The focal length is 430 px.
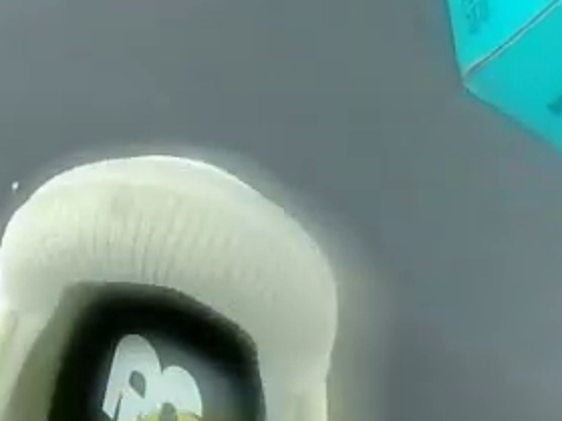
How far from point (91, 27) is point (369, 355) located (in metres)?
0.188

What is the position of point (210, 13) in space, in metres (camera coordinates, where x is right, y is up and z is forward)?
(-0.029, 0.095, 0.187)

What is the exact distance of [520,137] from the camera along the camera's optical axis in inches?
9.07

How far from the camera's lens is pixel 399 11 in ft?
0.737

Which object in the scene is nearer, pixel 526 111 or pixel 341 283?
pixel 341 283

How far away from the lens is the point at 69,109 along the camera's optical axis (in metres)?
0.156

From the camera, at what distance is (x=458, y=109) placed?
0.712ft

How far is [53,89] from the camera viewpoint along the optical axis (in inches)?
6.15

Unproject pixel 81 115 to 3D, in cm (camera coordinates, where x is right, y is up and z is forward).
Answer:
(-7.9, 4.1, 15.7)

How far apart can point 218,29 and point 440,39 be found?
133mm

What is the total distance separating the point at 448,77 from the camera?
8.71 inches

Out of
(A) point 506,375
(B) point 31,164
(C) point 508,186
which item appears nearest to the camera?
(B) point 31,164

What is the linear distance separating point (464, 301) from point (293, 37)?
0.148 m

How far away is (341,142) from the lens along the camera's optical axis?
188 millimetres

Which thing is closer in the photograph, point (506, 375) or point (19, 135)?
point (19, 135)

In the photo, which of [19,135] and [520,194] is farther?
[520,194]

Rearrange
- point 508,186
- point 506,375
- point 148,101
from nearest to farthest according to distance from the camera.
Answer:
point 148,101 < point 506,375 < point 508,186

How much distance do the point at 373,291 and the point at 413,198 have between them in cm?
4.8

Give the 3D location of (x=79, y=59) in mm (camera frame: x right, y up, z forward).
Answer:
(-84, 69, 163)

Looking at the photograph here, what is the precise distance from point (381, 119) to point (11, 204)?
0.548ft

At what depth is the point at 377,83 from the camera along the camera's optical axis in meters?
0.203

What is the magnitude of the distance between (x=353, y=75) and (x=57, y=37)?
0.457 ft

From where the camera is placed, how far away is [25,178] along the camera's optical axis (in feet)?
0.474
